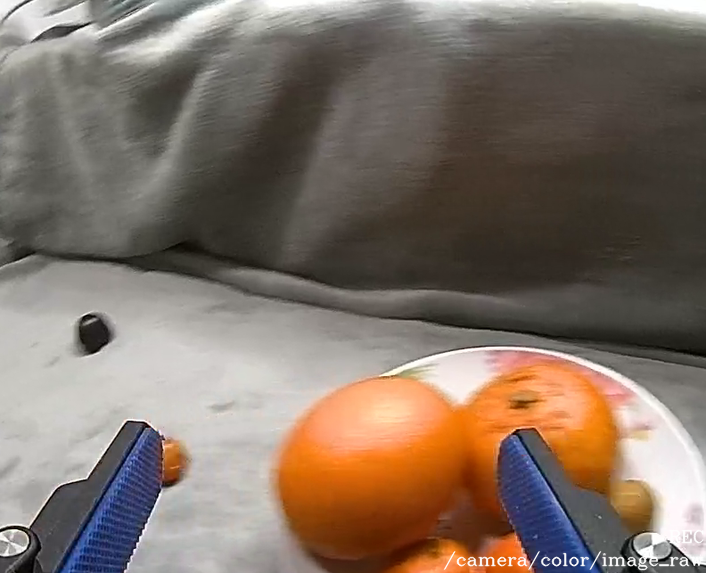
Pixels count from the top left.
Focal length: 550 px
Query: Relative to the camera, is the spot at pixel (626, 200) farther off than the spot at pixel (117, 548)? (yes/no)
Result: yes
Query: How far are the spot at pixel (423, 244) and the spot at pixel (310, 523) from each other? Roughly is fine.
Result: ~7 inches
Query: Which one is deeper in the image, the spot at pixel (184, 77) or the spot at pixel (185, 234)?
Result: the spot at pixel (185, 234)
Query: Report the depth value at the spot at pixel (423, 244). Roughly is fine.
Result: ~13 inches
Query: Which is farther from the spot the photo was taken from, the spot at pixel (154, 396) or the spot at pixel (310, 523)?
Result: the spot at pixel (154, 396)
